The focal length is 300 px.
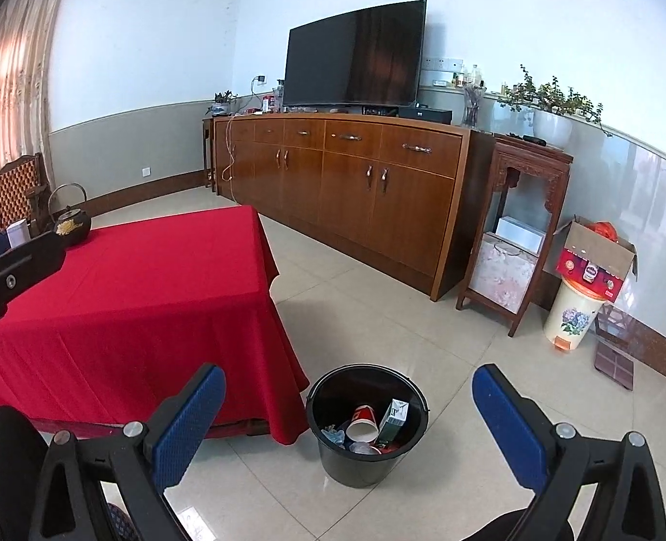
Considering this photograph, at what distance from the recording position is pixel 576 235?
0.846 m

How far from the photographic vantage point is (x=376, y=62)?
136.0 centimetres

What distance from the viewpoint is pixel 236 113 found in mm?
2618

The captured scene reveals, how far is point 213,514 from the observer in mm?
470

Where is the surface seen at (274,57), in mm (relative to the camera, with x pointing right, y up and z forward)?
(-552, 1907, 2114)

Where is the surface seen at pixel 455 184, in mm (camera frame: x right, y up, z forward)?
(472, 338, 1050)

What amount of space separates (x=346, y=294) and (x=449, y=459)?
0.824 m

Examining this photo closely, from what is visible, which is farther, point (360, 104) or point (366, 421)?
point (360, 104)

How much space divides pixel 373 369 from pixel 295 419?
21.1cm

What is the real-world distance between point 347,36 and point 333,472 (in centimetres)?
210.1

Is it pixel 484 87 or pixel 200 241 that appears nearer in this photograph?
pixel 200 241

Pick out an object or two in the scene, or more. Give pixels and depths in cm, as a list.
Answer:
- black trash bucket (367, 426): 61.5 cm

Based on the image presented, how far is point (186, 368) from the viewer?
19.64 inches

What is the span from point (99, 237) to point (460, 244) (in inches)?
54.73

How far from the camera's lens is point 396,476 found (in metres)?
0.592

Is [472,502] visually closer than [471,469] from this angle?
Yes

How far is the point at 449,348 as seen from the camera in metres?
1.018

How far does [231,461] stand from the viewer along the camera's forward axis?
1.992 ft
